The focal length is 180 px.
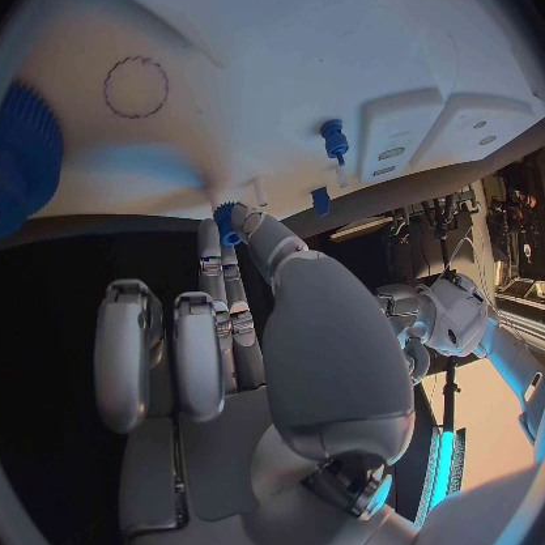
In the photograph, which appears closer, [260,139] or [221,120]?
[221,120]

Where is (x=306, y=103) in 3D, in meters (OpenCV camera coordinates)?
(0.017, -0.068, 0.074)

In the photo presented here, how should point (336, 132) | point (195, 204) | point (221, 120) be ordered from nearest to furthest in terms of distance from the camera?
point (221, 120)
point (336, 132)
point (195, 204)

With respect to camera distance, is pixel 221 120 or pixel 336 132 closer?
pixel 221 120

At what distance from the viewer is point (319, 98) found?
0.071m

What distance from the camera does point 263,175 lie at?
0.450 ft

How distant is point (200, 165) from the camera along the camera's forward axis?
0.096 m

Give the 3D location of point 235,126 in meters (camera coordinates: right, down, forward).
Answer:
(-0.018, -0.060, 0.077)

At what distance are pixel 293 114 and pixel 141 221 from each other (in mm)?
144

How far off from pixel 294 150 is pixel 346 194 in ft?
0.512

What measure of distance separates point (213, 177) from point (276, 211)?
13.1 cm

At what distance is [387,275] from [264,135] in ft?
8.023

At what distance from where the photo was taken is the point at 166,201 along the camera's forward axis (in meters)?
0.117

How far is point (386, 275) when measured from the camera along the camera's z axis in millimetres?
2031

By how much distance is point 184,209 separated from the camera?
142 mm

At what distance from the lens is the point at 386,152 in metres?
0.117

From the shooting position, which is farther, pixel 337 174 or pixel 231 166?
pixel 337 174

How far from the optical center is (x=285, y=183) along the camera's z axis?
0.162m

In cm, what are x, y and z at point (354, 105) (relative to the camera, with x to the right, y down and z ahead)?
(4.6, -7.5, 7.7)

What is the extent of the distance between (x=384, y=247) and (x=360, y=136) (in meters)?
2.355

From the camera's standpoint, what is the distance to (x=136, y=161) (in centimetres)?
6.8

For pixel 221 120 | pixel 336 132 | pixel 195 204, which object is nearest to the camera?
pixel 221 120

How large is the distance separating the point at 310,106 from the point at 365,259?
2352 mm
